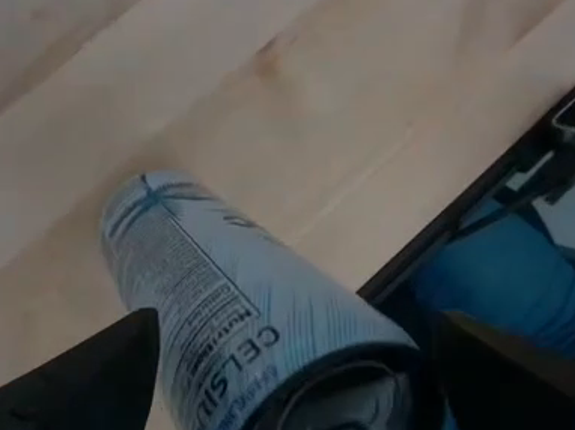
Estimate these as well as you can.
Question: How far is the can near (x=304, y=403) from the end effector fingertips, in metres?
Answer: approx. 0.015 m

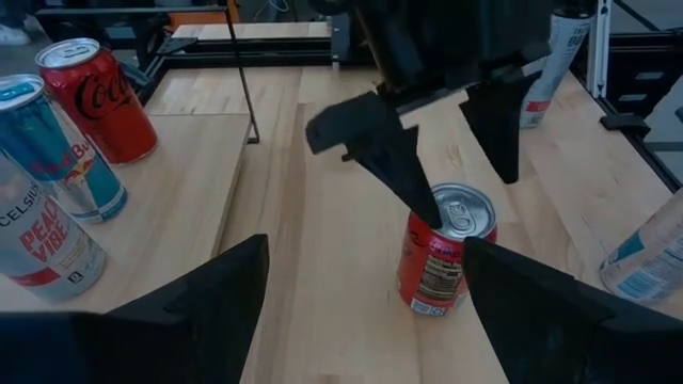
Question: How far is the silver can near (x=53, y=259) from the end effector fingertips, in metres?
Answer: approx. 0.276 m

